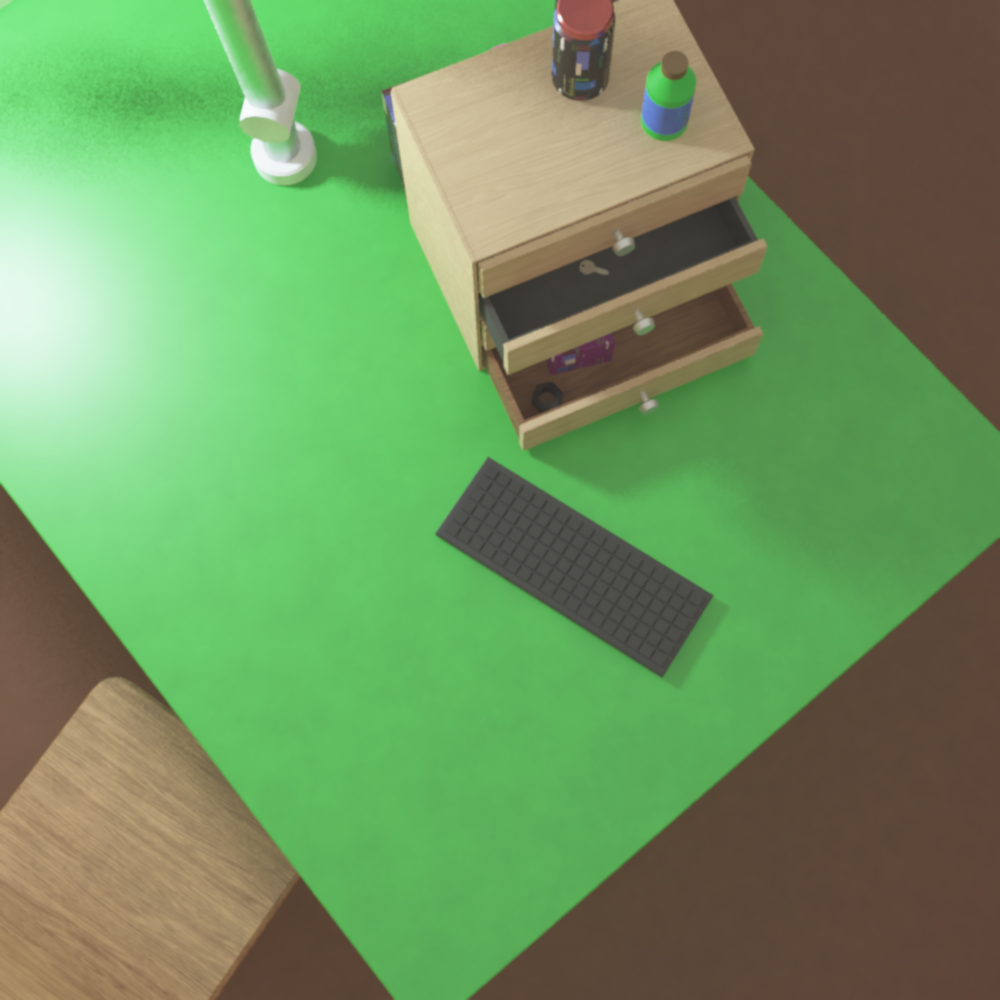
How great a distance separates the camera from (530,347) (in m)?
1.796

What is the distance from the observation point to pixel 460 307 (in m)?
1.962

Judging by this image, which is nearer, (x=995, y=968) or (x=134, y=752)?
(x=134, y=752)

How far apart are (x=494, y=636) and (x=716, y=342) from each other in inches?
19.58

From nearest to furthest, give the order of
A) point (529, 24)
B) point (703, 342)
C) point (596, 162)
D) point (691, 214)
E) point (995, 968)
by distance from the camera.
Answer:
1. point (596, 162)
2. point (691, 214)
3. point (703, 342)
4. point (529, 24)
5. point (995, 968)

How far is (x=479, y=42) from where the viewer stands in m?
2.193

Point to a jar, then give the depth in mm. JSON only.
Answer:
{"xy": [582, 47], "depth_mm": 1658}

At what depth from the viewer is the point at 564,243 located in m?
1.742

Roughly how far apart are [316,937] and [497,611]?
0.999m

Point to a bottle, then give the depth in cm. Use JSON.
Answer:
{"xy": [668, 97], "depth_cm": 166.9}

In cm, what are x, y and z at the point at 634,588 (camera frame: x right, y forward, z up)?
(17.8, 193.5, -11.7)

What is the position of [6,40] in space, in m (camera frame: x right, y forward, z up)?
(-0.744, 2.203, 0.693)

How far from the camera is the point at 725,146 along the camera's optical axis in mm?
1752

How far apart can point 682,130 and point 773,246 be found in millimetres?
396

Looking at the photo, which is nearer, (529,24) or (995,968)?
(529,24)

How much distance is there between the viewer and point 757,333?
77.36 inches

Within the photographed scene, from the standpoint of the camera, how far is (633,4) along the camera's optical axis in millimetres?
1809

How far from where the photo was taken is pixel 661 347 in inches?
80.36

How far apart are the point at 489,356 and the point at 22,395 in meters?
0.658
